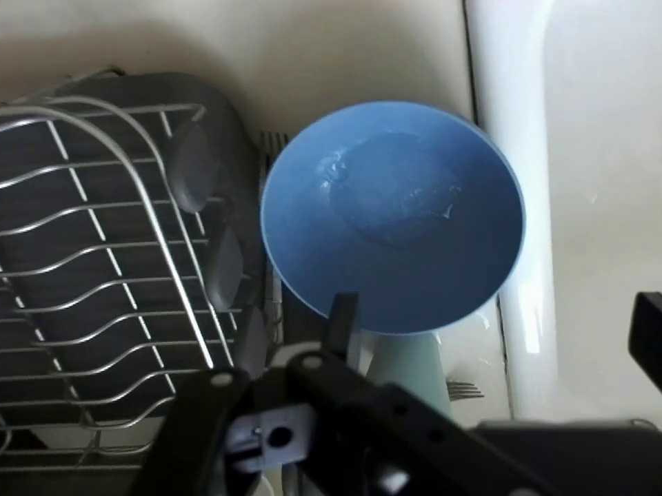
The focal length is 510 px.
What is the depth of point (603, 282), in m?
0.631
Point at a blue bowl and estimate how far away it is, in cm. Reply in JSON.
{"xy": [394, 207], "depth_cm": 38.8}
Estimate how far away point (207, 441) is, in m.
0.089
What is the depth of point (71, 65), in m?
0.344
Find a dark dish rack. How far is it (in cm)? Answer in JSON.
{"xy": [103, 297], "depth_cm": 39.7}
